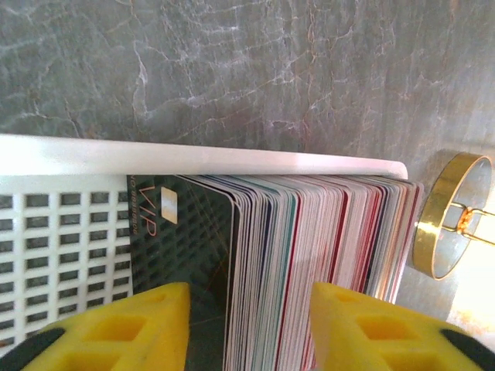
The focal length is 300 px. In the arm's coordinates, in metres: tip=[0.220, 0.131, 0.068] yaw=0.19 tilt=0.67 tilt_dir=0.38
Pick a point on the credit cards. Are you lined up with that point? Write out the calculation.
Credit cards: at (310, 255)
Going straight down, the gripper lands at: (251, 296)
Gap right in the image ≈ 0.026 m
Gap up in the image ≈ 0.004 m
Image right, in the arm's axes = (cos(yaw), sin(yaw)) = (cos(0.19), sin(0.19)) = (0.982, 0.189)
Image up, in the arm's axes = (-sin(yaw), cos(yaw)) = (-0.189, 0.982)
Move = gap right * image right + gap up * image up = 0.026 * (0.982, 0.189) + 0.004 * (-0.189, 0.982) = (0.025, 0.009) m
New position = tip + move = (0.220, 0.131) + (0.025, 0.009) = (0.245, 0.140) m
Distance to move = sqrt(0.025^2 + 0.009^2) = 0.027 m
Lined up (within 0.02 m)? 0.027 >= 0.02, so no
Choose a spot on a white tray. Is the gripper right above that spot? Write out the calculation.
White tray: at (69, 231)
Going straight down, the gripper lands at: (251, 296)
Gap right in the image ≈ -0.039 m
Gap up in the image ≈ 0.013 m
Image right, in the arm's axes = (cos(yaw), sin(yaw)) = (cos(0.19), sin(0.19)) = (0.982, 0.189)
Image up, in the arm's axes = (-sin(yaw), cos(yaw)) = (-0.189, 0.982)
Move = gap right * image right + gap up * image up = -0.039 * (0.982, 0.189) + 0.013 * (-0.189, 0.982) = (-0.041, 0.005) m
New position = tip + move = (0.220, 0.131) + (-0.041, 0.005) = (0.179, 0.136) m
Distance to move = sqrt((-0.041)^2 + 0.005^2) = 0.041 m
Lined up (within 0.02 m)? 0.041 >= 0.02, so no
